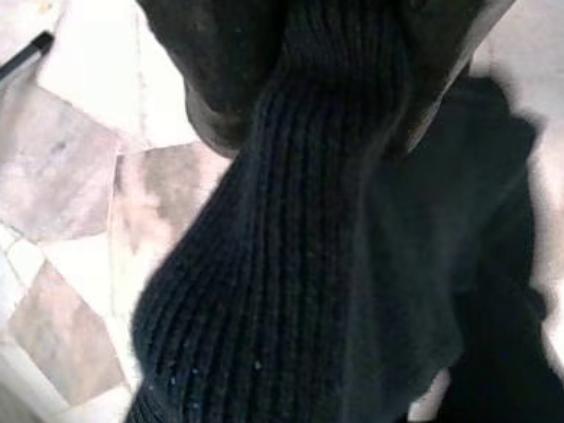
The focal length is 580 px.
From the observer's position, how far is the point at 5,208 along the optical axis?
1.073 metres

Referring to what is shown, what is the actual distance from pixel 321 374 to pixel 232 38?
0.125ft

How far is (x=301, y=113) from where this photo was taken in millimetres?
59

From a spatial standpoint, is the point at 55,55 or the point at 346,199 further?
the point at 55,55

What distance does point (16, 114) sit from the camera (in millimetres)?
979

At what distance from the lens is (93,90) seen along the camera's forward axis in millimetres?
909

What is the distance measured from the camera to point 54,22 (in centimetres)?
88.7

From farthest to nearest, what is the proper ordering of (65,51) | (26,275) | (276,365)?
(26,275)
(65,51)
(276,365)

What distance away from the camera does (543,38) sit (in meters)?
0.674

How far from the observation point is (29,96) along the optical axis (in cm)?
95.4

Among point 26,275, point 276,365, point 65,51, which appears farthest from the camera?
point 26,275

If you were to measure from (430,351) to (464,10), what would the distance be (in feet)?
0.224

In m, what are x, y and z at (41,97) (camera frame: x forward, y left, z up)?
(0.947, 0.400, 0.190)

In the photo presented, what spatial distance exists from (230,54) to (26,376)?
1.355 metres

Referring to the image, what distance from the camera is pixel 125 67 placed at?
87.6 centimetres

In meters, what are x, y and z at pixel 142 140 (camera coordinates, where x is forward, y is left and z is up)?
(0.915, 0.222, 0.113)

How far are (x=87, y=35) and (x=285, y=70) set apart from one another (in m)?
0.904

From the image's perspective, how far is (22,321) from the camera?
46.55 inches

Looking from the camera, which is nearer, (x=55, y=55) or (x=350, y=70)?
(x=350, y=70)

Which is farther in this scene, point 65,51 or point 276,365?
point 65,51

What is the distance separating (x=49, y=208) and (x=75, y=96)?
0.750ft

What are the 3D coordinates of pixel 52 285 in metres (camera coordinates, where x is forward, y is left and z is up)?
(1.107, 0.440, -0.141)
